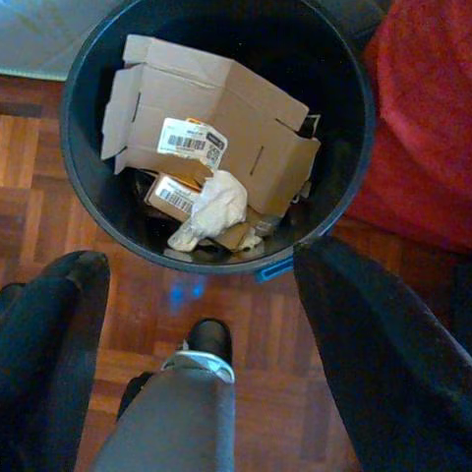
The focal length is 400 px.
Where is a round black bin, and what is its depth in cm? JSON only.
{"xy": [287, 39], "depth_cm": 41.5}
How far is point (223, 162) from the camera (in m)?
0.507
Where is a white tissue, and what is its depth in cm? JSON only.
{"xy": [219, 206], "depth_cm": 45.3}
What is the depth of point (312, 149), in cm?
42.3
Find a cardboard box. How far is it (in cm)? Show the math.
Pixel: (173, 86)
Edges: (111, 98), (313, 155)
Apparent span = √((313 - 111)² + (155 - 98)²) = 210 px
Actual span ≈ 22.6 cm
Depth = focal length · actual span / apparent span = 400 · 22.6 / 210 = 43.0 cm
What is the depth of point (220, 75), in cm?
46.7
